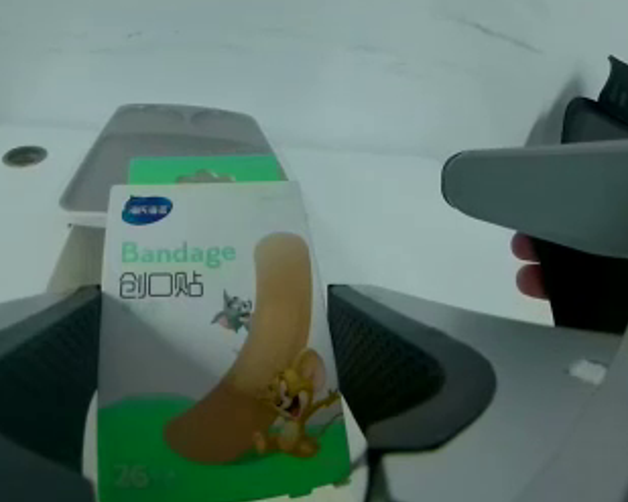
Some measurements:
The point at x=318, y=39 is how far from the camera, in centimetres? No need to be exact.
That's 46 centimetres.
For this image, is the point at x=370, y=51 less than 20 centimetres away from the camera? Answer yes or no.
No
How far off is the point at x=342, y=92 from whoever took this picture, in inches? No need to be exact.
Estimated at 21 inches.
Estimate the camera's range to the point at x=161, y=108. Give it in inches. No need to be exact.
Roughly 13 inches.
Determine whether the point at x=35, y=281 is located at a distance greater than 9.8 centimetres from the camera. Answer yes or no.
Yes
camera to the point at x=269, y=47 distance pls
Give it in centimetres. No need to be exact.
Looks like 44 centimetres.
